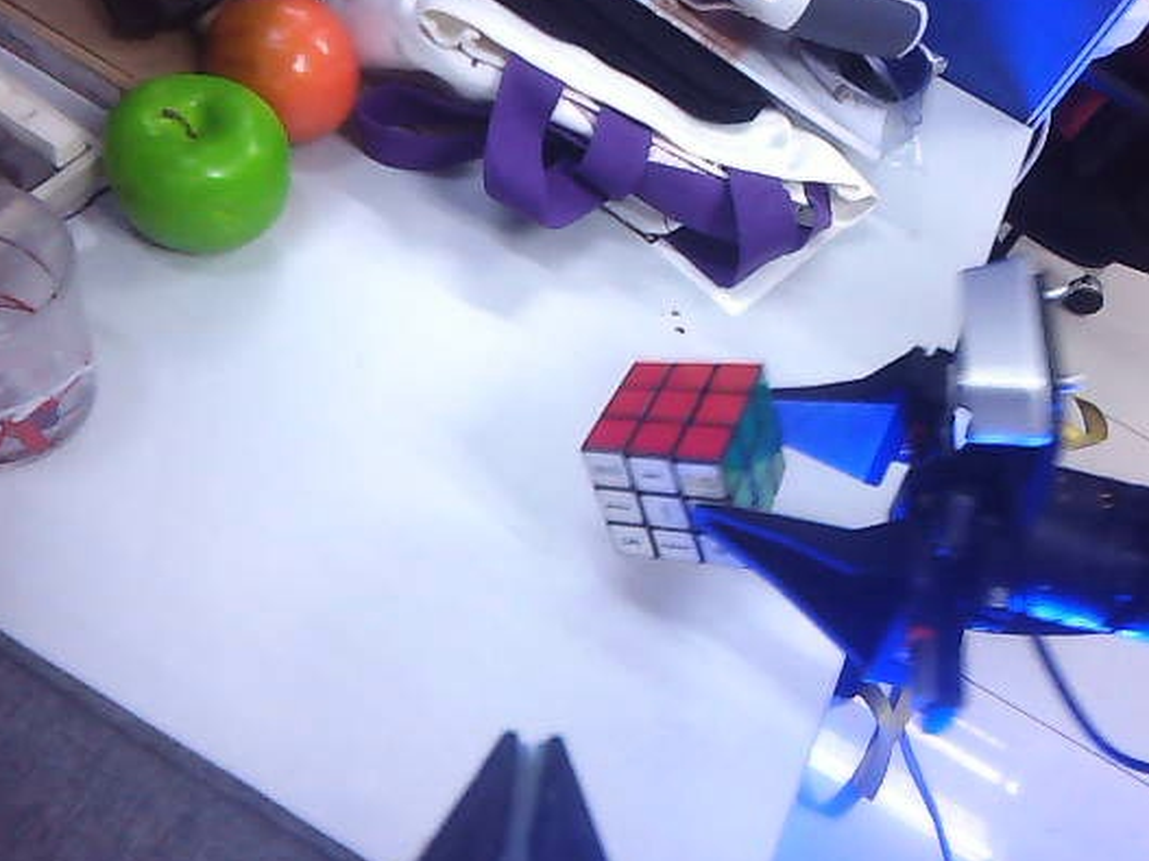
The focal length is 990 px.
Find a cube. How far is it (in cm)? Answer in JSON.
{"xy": [687, 432], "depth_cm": 36.6}
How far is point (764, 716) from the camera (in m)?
0.432
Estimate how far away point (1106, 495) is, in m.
0.371
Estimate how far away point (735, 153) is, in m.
0.571
